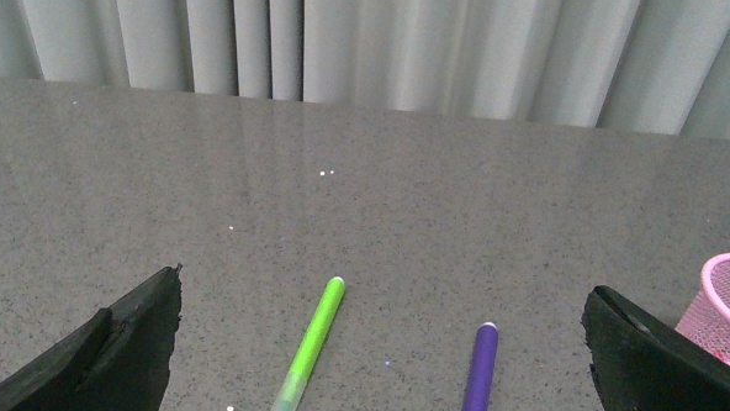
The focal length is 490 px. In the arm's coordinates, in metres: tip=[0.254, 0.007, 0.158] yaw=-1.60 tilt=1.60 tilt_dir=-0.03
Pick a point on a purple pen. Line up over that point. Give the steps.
Purple pen: pixel (481, 367)
Going straight down, the gripper lands: below the image
Gap right in the image ≈ 0.097 m
Gap up in the image ≈ 0.164 m
Image right, in the arm's axes = (cos(yaw), sin(yaw)) = (cos(-1.60), sin(-1.60)) = (-0.029, -1.000)
Image up, in the arm's axes = (-sin(yaw), cos(yaw)) = (1.000, -0.029)
Move = gap right * image right + gap up * image up = 0.097 * (-0.029, -1.000) + 0.164 * (1.000, -0.029) = (0.161, -0.102) m
Target = tip + move = (0.254, 0.007) + (0.161, -0.102) = (0.415, -0.095) m
Length of the move = sqrt(0.161^2 + (-0.102)^2) = 0.191 m
Lined up already (within 0.02 m)? 0.191 >= 0.02, so no
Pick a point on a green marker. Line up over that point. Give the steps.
Green marker: pixel (299, 375)
Going straight down, the gripper lands: below the image
Gap right in the image ≈ -0.031 m
Gap up in the image ≈ 0.154 m
Image right, in the arm's axes = (cos(yaw), sin(yaw)) = (cos(-1.60), sin(-1.60)) = (-0.029, -1.000)
Image up, in the arm's axes = (-sin(yaw), cos(yaw)) = (1.000, -0.029)
Move = gap right * image right + gap up * image up = -0.031 * (-0.029, -1.000) + 0.154 * (1.000, -0.029) = (0.155, 0.027) m
Target = tip + move = (0.254, 0.007) + (0.155, 0.027) = (0.409, 0.034) m
Length of the move = sqrt(0.155^2 + 0.027^2) = 0.157 m
Lined up already (within 0.02 m)? 0.157 >= 0.02, so no
